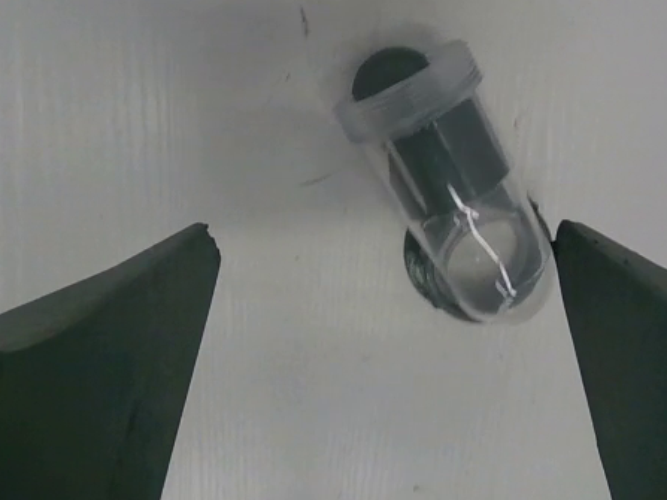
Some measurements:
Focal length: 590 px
Q1. What's the distance between the gripper's fingertips and the dark grey fitting at (x=424, y=275)?
A1. Approx. 12.8 centimetres.

